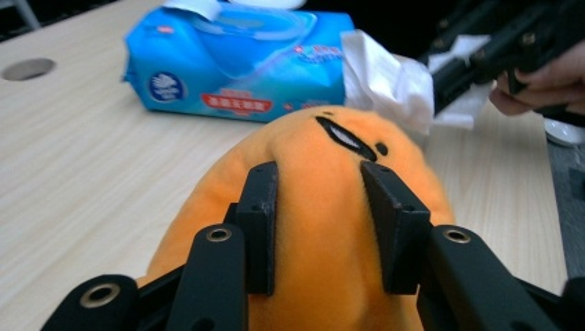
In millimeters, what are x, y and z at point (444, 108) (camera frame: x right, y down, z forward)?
(91, -34, 177)

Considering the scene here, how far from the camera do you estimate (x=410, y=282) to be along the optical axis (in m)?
0.077

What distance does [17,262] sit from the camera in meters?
0.179

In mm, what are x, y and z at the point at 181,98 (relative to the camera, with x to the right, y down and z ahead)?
(-97, -59, 260)

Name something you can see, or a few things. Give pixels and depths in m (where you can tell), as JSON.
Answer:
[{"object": "wipe", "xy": [387, 76], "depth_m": 0.169}, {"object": "blue wipes pack", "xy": [240, 62], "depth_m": 0.239}, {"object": "plush", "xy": [324, 207]}]

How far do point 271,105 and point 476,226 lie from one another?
0.597ft

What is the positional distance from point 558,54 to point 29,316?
32.1 cm

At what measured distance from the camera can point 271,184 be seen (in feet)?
0.278

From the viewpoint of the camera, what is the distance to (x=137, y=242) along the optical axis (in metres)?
0.192

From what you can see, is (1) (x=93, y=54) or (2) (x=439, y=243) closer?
(2) (x=439, y=243)

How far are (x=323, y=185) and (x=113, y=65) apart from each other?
1.148ft

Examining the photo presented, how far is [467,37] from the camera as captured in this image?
177 mm

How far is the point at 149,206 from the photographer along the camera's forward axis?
211mm

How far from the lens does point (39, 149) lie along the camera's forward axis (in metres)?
0.244

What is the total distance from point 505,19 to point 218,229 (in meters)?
0.215

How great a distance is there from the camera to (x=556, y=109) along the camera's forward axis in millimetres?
226

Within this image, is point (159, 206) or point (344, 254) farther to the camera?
point (159, 206)

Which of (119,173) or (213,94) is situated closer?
(119,173)
